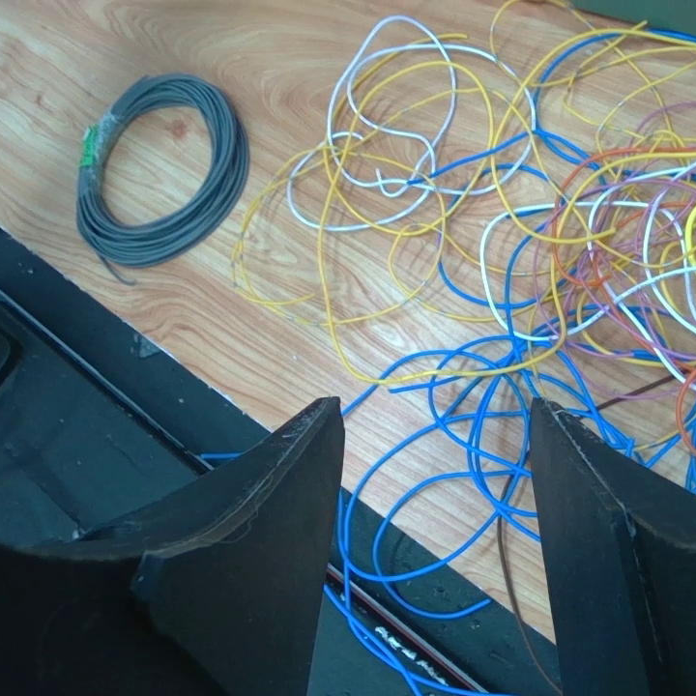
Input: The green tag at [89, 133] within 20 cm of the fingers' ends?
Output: no
